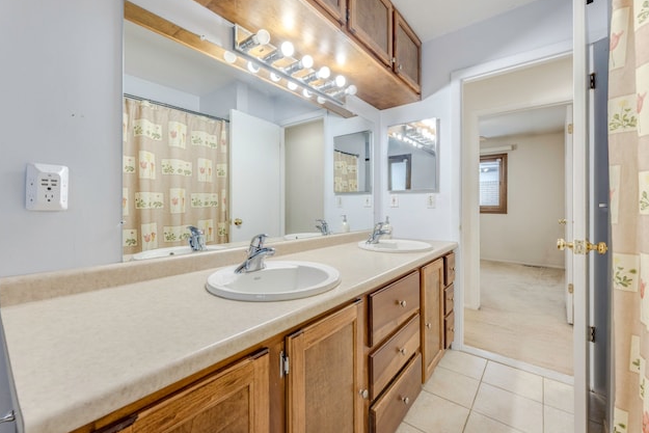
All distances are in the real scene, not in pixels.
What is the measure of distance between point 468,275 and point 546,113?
7.88 ft

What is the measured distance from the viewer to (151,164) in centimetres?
103

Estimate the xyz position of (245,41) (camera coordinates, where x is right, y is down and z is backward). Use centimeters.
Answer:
(-36, -79, -125)

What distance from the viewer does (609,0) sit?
47.8 inches

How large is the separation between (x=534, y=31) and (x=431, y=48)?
0.65 metres

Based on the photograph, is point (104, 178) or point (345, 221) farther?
point (345, 221)

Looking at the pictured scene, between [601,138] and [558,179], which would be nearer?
[601,138]

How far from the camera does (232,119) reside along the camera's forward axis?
131 centimetres

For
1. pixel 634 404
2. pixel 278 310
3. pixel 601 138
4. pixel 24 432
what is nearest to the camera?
pixel 24 432

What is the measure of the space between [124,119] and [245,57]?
615 millimetres

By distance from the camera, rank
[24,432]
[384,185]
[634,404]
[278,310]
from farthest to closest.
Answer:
[384,185]
[634,404]
[278,310]
[24,432]

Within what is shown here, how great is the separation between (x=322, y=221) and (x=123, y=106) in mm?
1159

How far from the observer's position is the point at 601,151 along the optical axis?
1439 millimetres

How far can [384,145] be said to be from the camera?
2346mm

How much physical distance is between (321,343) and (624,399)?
968mm

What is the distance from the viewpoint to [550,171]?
443cm

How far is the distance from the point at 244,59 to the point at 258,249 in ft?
2.90

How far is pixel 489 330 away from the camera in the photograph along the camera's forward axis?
2351 millimetres

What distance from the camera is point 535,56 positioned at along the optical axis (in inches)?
67.3

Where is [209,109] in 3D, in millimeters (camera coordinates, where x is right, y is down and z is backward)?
(-497, -461, -1196)

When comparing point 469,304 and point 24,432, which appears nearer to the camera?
point 24,432

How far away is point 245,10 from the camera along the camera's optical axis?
1.15m

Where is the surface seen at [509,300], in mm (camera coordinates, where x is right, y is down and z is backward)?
(2040, 928, -3072)
